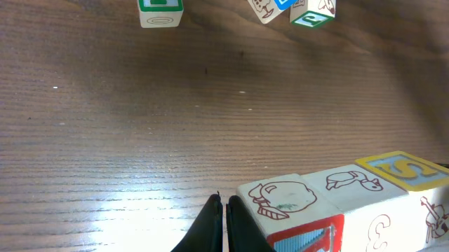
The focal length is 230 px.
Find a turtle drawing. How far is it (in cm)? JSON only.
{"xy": [283, 198], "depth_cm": 8.4}
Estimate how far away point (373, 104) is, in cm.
26.3
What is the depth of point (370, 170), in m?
0.099
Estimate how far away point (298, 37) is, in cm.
22.5
